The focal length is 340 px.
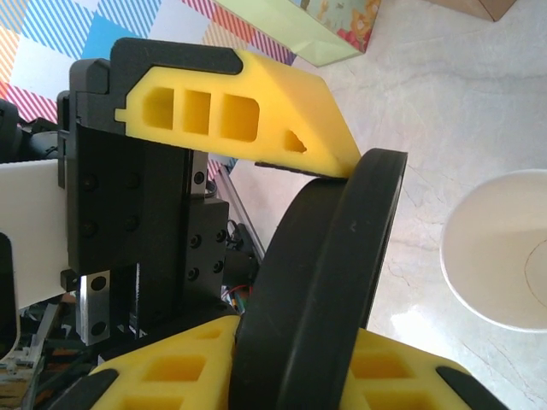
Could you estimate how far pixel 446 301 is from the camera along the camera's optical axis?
309 millimetres

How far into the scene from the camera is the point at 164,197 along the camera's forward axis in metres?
0.133

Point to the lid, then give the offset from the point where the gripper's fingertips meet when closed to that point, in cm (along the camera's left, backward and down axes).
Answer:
[325,282], offset (-0.8, 3.8, -2.3)

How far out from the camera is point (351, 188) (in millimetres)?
64

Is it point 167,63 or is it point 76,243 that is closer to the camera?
point 167,63

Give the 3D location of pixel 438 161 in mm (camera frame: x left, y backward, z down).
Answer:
(-178, -352, -47)

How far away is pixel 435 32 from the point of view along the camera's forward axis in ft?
1.309

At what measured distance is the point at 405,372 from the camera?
0.062 meters

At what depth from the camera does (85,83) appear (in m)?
0.095

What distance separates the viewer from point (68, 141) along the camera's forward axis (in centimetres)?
10.6

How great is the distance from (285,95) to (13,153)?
143 mm

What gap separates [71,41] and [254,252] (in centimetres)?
47.3

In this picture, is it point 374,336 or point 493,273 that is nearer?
point 374,336

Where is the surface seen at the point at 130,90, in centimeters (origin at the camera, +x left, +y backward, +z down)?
(3.7, -8.9, -3.1)

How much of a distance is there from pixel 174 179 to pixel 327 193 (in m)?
0.080

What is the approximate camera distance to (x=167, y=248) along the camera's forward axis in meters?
0.141

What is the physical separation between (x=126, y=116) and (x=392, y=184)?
0.234ft

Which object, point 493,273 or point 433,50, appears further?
point 433,50
